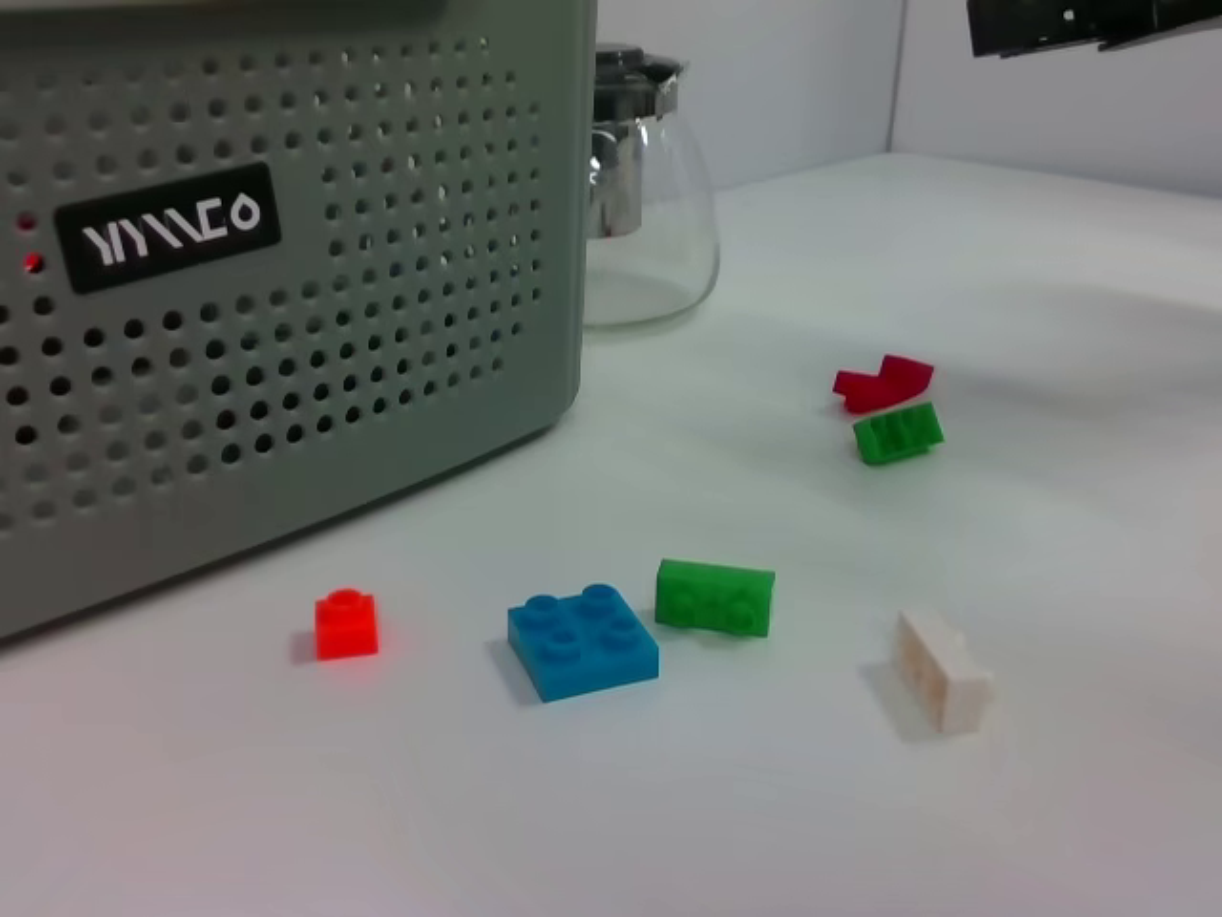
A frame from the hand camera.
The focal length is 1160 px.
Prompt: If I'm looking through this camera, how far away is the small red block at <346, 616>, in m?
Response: 0.309

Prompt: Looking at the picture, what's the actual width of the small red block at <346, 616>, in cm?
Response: 1.5

